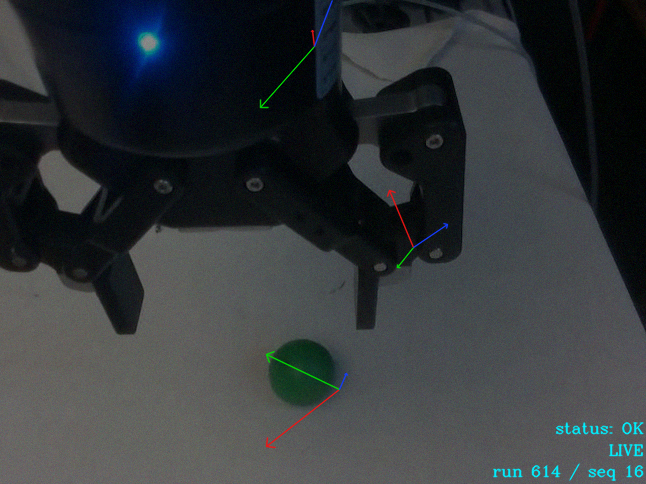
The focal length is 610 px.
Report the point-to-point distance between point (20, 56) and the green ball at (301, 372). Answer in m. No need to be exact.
Approximately 0.49 m
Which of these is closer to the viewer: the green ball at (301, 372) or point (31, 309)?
The green ball at (301, 372)
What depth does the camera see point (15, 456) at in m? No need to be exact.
Approximately 0.38 m
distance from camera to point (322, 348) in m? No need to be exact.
Approximately 0.41 m
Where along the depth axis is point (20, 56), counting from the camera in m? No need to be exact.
Approximately 0.65 m
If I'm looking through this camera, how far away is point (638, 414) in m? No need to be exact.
Approximately 0.42 m
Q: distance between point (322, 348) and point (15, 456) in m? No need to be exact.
Approximately 0.20 m
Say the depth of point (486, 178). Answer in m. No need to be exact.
Approximately 0.57 m
